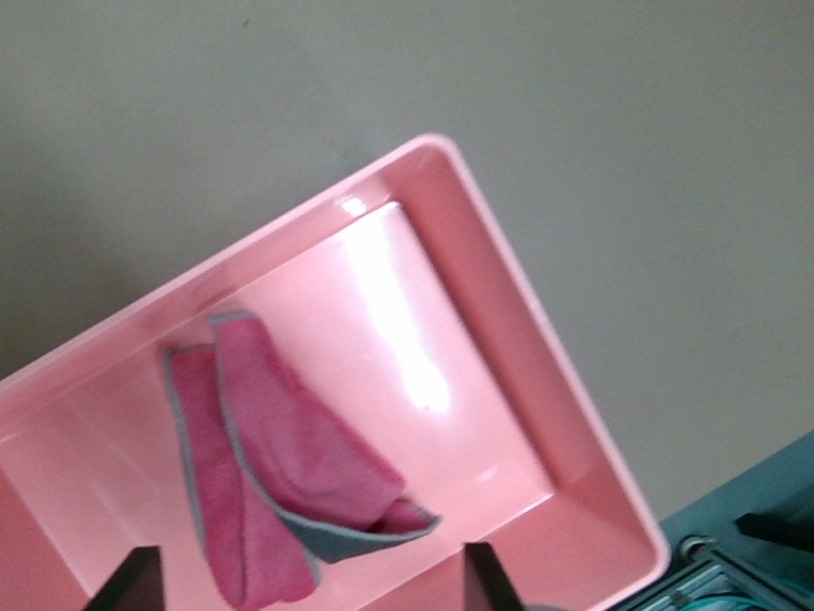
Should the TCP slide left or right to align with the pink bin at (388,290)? The answer is right.
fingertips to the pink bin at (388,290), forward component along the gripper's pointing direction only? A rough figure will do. 20 centimeters.
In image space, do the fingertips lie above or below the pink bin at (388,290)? In the 2D image, the fingertips are below the pink bin at (388,290).
